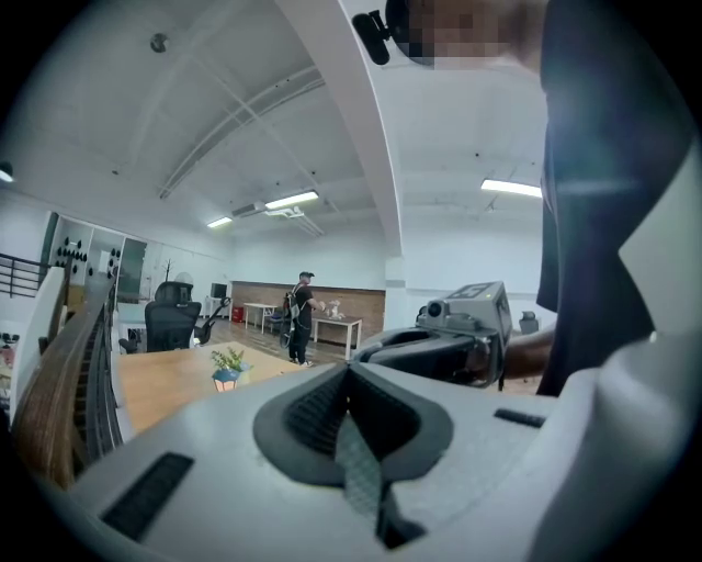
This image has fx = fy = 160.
Can you tell how far point (407, 188) is from the camera? No need to be exact.
Maybe 10ft.
the depth at point (221, 228)? No need to be exact.
Depth: 15ft.
Which object has the greater depth, point (216, 346) or point (253, 343)?
Point (253, 343) is more distant.
Tell me the distance from the viewpoint to point (464, 279). No need to be exact.
Roughly 10ft from the viewpoint.
depth from camera for point (222, 242)
No need to be exact.
I'd say 15ft.
